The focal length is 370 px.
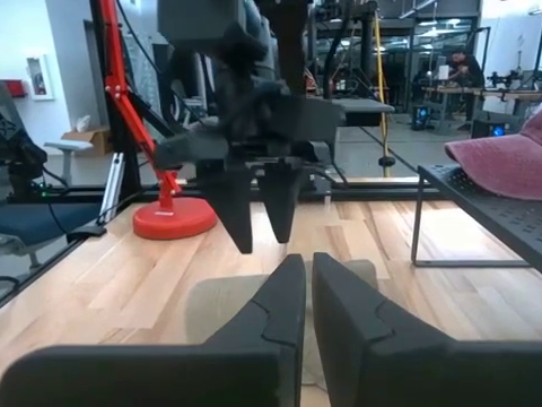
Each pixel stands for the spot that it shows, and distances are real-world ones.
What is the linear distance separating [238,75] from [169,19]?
0.248 ft

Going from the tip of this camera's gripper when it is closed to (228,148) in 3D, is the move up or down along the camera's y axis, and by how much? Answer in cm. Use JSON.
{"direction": "up", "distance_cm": 6.1}

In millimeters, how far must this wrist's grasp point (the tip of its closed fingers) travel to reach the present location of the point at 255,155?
214

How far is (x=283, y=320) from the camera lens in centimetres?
6.5

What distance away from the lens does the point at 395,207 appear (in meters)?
0.713

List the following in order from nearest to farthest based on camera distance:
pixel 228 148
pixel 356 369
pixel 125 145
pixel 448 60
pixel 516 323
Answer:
pixel 356 369 → pixel 228 148 → pixel 516 323 → pixel 125 145 → pixel 448 60

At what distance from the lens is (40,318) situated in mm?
410

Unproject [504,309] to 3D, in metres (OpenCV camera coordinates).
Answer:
(0.260, 0.118, 0.402)

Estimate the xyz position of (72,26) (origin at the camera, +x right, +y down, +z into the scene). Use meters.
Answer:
(-2.732, -2.439, 5.045)

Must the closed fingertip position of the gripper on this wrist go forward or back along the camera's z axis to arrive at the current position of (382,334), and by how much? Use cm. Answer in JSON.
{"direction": "back", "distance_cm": 4.8}

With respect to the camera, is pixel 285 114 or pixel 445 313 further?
pixel 445 313

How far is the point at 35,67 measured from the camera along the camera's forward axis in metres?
4.813

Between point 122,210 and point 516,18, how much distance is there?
17.115ft

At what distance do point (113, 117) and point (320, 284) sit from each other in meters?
0.752

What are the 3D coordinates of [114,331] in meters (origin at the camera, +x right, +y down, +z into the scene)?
(-0.165, 0.136, 0.385)

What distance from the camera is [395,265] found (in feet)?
1.645

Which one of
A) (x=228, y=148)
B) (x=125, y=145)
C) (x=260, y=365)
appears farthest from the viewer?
(x=125, y=145)

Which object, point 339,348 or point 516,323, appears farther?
point 516,323

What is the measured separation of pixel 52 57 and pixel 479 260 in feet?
18.764

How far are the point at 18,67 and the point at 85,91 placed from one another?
852 mm

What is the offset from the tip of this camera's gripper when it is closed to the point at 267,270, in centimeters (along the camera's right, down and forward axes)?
(-1.7, 7.2, 38.8)

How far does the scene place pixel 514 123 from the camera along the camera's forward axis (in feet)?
15.191

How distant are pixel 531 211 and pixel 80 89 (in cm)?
604.1

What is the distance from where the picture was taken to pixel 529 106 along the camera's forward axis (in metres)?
4.482

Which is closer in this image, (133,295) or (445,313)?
(445,313)

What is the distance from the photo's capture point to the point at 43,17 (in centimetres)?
465.8

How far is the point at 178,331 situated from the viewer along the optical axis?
1.254ft
